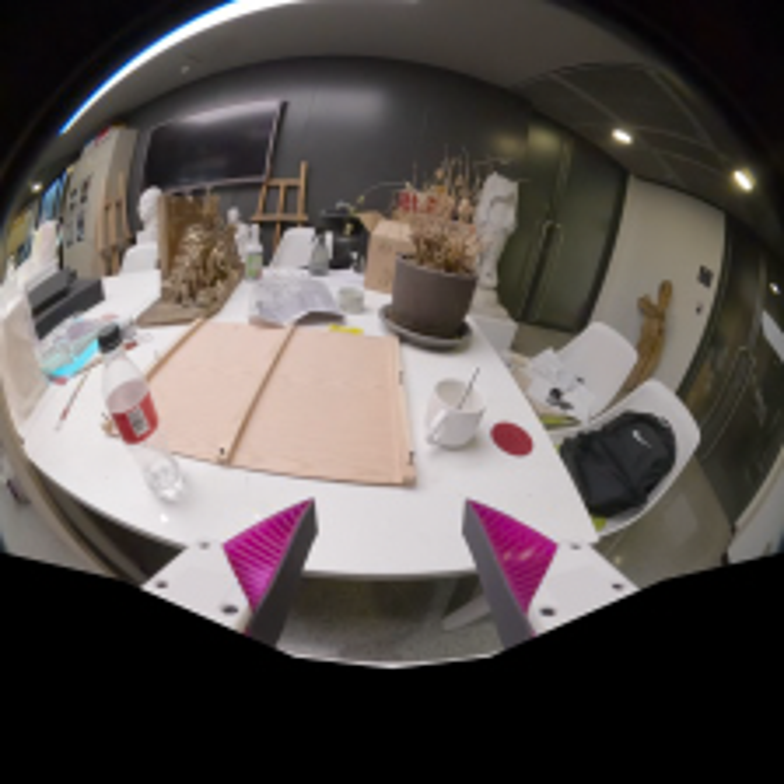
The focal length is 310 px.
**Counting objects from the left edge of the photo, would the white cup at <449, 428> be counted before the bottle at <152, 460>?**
No.

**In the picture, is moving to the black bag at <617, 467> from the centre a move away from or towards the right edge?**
Towards.

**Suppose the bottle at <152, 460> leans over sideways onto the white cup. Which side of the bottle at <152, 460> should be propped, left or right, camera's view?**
Right.

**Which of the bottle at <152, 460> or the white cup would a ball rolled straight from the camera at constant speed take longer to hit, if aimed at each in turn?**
The white cup.

